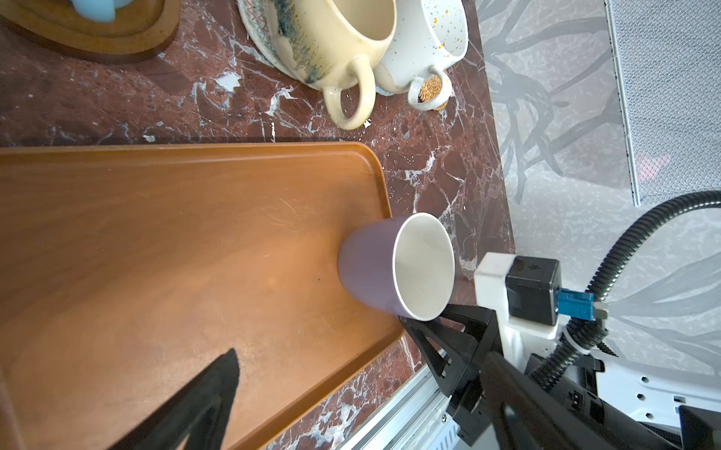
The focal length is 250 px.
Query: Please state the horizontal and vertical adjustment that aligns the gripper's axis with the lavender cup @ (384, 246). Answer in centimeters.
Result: 2.3 cm right; 2.3 cm down
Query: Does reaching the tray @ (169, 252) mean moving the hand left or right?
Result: left
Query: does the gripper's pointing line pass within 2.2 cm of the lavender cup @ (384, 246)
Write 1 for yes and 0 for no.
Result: 0
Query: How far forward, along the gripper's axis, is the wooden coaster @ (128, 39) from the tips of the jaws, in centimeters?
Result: approximately 14.3 cm
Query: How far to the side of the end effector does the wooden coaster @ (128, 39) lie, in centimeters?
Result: 15.1 cm left
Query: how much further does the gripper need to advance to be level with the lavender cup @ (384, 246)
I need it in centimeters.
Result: approximately 12.1 cm
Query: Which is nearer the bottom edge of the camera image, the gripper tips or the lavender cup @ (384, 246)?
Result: the gripper tips
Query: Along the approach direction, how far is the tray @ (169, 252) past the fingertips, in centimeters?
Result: approximately 9.1 cm
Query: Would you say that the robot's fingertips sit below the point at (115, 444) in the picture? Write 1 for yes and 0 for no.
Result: 0
